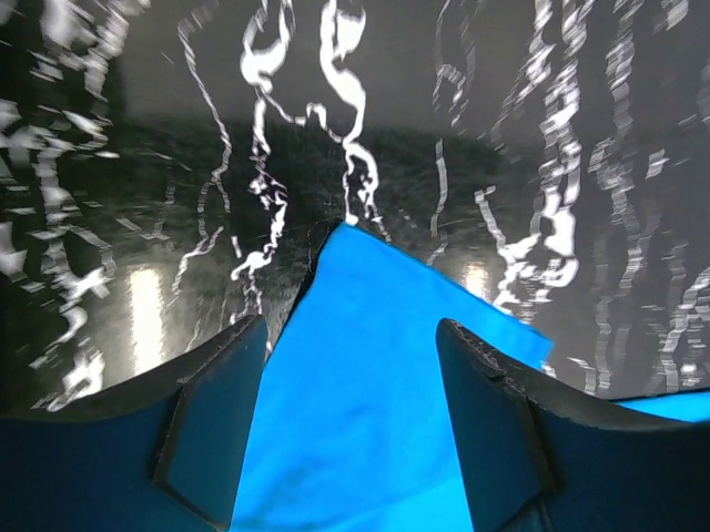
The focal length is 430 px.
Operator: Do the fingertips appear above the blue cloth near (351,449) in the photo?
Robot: yes
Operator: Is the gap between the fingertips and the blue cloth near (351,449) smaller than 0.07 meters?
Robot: no
